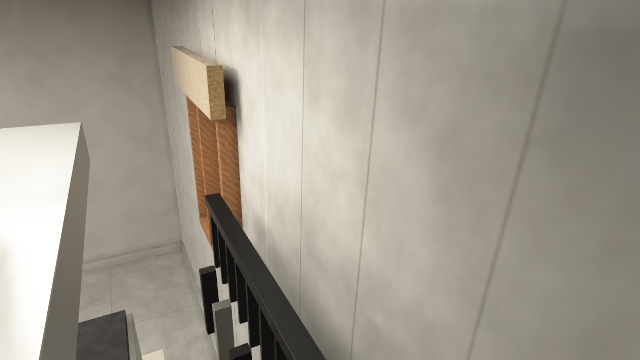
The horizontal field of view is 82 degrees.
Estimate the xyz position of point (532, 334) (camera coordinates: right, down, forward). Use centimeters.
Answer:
(27.0, 19.6, 47.2)

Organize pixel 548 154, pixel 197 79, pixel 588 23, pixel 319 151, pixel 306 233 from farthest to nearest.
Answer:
pixel 197 79, pixel 306 233, pixel 319 151, pixel 548 154, pixel 588 23

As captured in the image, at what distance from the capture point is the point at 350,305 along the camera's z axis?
0.90 meters

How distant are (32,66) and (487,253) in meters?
4.03

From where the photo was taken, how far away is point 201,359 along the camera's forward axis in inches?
121.76

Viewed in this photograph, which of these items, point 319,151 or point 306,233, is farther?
point 306,233

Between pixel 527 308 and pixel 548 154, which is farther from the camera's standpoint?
pixel 527 308

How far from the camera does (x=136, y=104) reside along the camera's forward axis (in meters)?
3.75

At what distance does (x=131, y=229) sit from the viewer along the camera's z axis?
419.5cm

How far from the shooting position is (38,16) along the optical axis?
314.7 cm

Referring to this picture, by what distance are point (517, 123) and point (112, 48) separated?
12.830 ft

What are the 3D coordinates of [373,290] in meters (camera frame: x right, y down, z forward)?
(0.115, 0.236, 0.796)

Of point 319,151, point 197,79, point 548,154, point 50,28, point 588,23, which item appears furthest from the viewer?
point 50,28

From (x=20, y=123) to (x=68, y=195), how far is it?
356.5 cm

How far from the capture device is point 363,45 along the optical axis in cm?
68.7

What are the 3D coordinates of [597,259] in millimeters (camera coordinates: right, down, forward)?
(291, 83, 390)

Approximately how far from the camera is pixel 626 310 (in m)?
0.37

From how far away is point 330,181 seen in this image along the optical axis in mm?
889

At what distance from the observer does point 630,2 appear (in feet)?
1.08

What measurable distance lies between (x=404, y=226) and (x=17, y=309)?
55.1 cm

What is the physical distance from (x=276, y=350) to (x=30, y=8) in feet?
12.12

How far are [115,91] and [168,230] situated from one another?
5.483ft

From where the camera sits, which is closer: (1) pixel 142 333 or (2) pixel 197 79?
(2) pixel 197 79
